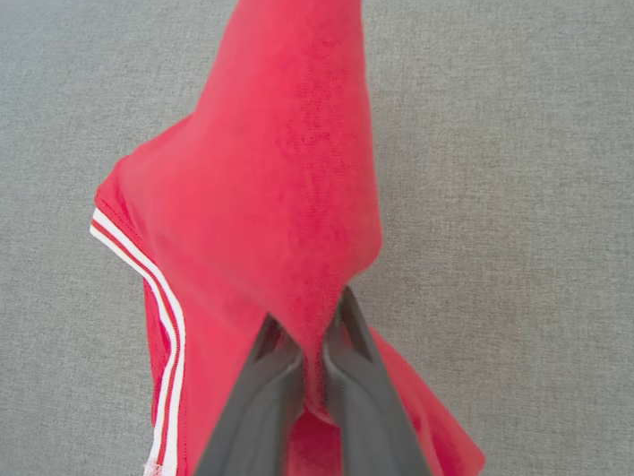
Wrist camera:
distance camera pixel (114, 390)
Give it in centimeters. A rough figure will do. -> 24 centimeters.
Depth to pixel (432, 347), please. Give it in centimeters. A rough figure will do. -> 21 centimeters.
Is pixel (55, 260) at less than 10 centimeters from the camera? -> No.
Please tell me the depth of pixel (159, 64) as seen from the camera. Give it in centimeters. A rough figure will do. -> 30 centimeters.
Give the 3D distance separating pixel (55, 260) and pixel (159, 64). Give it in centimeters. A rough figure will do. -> 14 centimeters.
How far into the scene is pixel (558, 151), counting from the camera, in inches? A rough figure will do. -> 9 inches.
